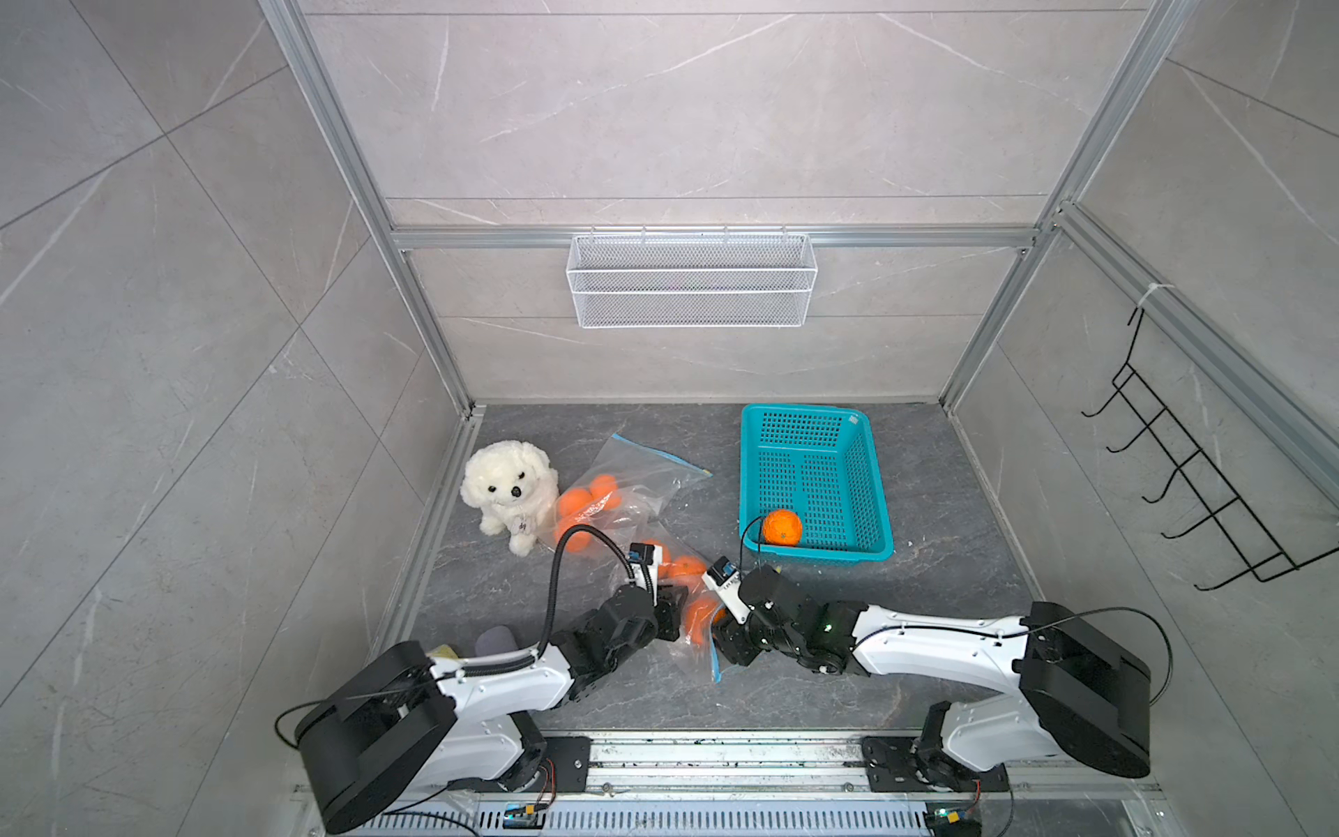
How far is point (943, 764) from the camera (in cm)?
64.5
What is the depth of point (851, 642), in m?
0.582
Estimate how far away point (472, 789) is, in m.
0.722
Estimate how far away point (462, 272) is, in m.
1.007
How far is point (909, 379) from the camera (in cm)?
122.3
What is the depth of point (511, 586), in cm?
93.7
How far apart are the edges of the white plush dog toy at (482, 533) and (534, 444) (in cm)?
23.3
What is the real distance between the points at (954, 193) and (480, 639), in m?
1.121
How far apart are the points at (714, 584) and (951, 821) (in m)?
0.463
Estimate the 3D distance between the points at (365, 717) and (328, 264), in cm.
69.0
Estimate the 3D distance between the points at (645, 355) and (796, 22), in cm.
64.6
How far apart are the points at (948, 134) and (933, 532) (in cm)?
70.2
